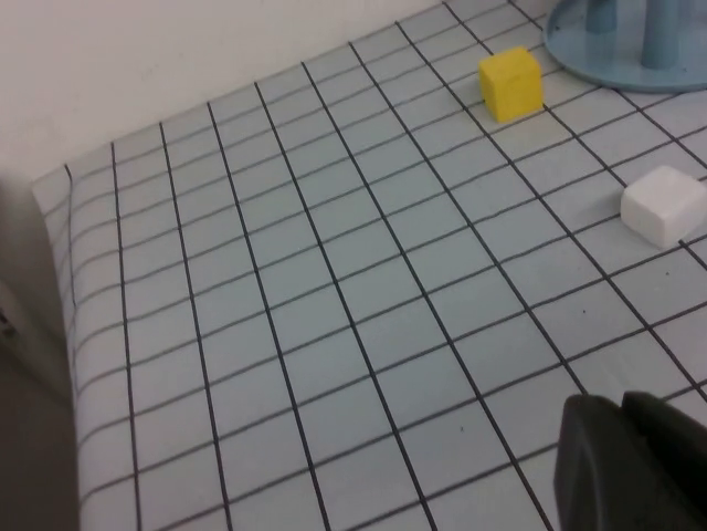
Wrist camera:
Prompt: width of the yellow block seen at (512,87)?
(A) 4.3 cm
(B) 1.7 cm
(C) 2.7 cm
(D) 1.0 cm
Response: (A)

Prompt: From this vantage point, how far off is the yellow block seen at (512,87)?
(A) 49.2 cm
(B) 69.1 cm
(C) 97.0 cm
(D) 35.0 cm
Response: (A)

